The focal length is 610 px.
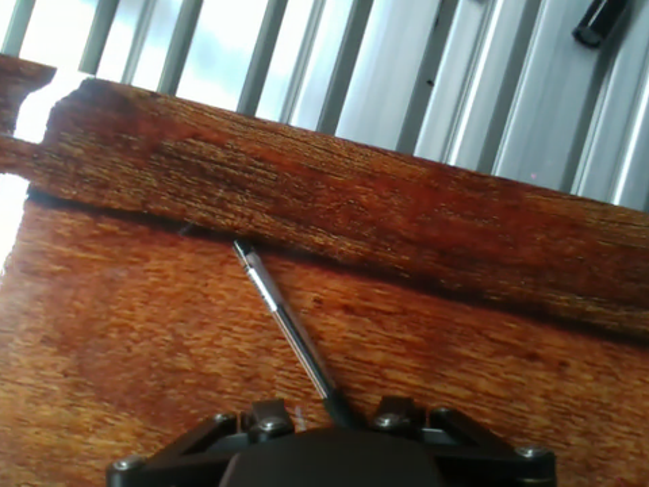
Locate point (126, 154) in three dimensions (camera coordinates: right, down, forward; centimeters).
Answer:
(-9.5, -4.3, 29.7)

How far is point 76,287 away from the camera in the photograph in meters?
0.296

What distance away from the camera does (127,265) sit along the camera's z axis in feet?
0.968

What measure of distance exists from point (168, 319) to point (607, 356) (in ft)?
0.680

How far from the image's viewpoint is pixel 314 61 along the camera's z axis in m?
0.296

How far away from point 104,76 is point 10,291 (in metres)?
0.113

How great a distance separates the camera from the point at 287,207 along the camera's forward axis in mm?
292

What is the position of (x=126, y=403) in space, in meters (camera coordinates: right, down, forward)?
(-0.094, 0.076, 0.294)

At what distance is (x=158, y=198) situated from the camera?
0.295m

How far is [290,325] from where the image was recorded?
0.285 m

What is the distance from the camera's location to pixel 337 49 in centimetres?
29.6

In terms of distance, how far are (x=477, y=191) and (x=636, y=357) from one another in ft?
0.349

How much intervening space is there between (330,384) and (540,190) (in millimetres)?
135

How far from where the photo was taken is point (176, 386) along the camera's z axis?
0.292 meters

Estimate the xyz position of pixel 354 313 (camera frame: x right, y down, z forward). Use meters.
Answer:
(0.014, 0.033, 0.289)

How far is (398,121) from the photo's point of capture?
293mm

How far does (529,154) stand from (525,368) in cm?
10.1

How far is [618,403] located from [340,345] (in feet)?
0.433
